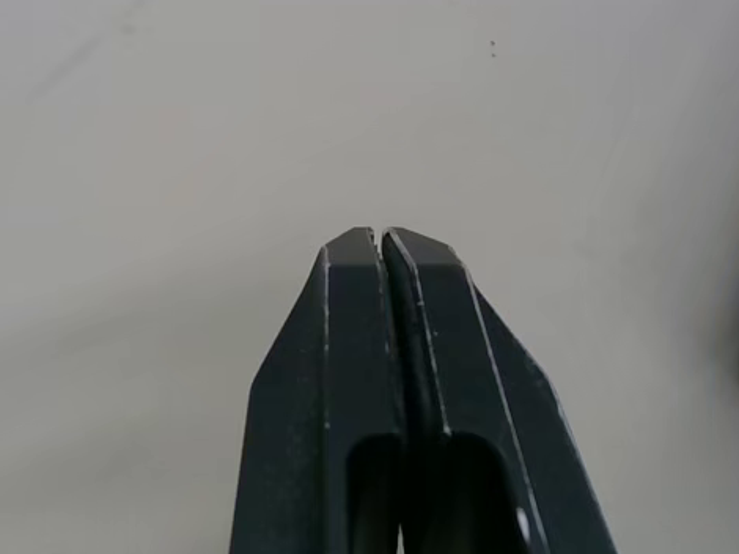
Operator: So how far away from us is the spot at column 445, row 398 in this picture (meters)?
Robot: Depth: 0.060 m.
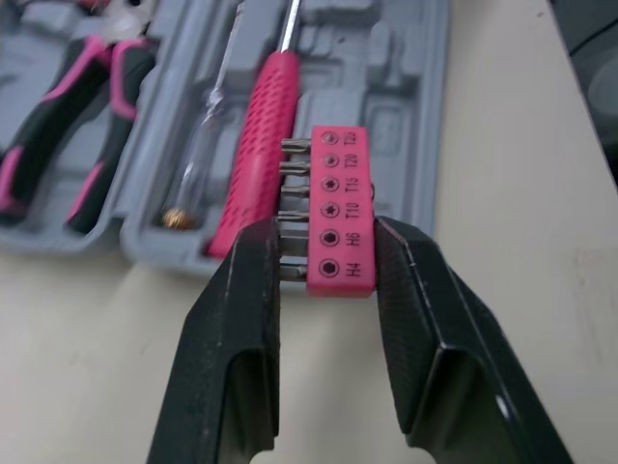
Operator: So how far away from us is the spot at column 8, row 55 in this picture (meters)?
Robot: Depth: 0.213 m.
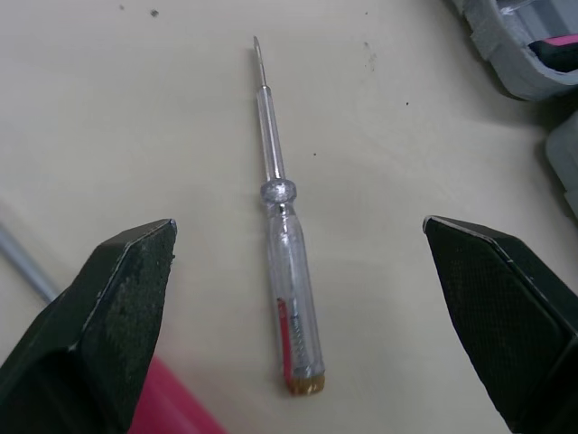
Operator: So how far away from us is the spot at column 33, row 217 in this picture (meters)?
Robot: Depth: 0.121 m.
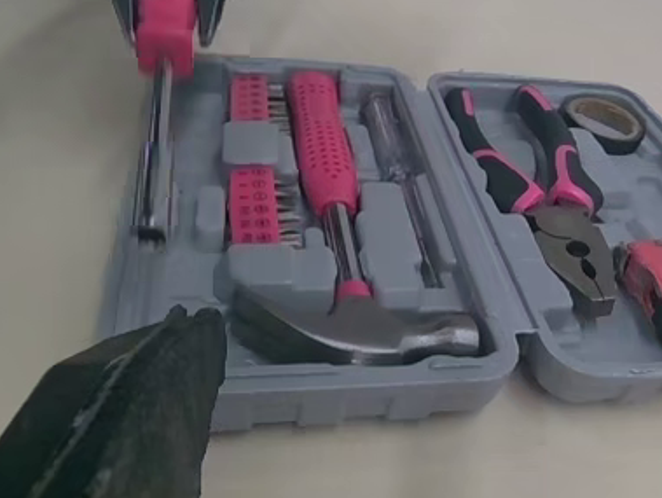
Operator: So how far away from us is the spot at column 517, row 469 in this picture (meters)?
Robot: Depth: 0.178 m.
